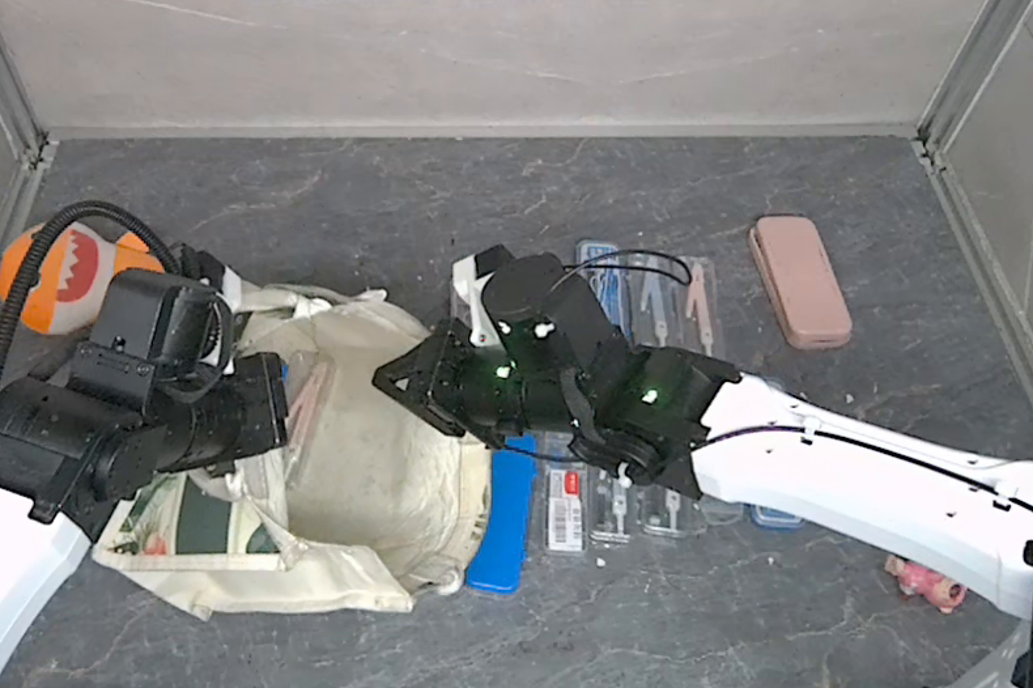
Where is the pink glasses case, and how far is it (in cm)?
(812, 306), 104.4 cm
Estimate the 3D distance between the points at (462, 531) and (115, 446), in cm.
40.9
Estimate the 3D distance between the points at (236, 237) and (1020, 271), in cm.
92.2
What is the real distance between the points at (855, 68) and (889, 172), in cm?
13.8
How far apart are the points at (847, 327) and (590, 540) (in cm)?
37.8
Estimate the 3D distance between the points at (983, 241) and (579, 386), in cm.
84.0
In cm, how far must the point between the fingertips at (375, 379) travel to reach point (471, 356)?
11.0
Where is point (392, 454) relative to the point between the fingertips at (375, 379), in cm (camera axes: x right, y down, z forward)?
0.7, 9.1, 12.4
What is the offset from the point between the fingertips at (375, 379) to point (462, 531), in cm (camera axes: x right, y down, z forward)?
7.1, 14.1, 5.8
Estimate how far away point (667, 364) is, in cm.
60.2
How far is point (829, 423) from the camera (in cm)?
53.2
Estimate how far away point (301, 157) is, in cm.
121.6
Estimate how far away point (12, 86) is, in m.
1.193
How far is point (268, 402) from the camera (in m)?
0.644
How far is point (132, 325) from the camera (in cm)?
54.5
